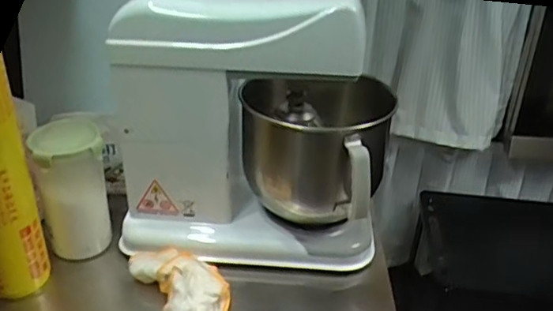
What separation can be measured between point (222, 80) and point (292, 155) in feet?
0.48

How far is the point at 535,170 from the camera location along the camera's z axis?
1810mm

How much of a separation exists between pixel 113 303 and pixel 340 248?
0.41 metres

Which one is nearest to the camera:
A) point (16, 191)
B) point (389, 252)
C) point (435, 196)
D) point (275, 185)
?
point (16, 191)

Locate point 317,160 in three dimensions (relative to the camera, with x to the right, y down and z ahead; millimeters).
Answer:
(59, 7, 779)

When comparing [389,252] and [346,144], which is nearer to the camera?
[346,144]

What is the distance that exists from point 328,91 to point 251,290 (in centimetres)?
34.7

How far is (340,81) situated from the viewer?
30.01 inches

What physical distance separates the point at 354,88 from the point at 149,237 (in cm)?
40.0

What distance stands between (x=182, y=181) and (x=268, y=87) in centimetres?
19.9

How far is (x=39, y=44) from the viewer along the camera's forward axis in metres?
1.00

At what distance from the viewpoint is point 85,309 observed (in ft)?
3.07

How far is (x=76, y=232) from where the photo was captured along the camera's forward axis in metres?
0.86

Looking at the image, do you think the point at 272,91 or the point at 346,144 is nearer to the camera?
the point at 346,144

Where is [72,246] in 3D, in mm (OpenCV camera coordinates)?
(-321, 144, 869)

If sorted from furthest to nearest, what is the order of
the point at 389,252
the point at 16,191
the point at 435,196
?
the point at 389,252
the point at 435,196
the point at 16,191

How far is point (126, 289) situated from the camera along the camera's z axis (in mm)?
952

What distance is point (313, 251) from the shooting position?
868mm

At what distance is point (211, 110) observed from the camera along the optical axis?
0.82m

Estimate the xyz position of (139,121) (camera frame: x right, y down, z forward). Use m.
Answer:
(-0.210, -0.052, 0.848)

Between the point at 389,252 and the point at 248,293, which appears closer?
the point at 248,293

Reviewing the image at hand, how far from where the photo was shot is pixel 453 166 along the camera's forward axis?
1.94 metres

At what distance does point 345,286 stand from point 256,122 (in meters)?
0.30
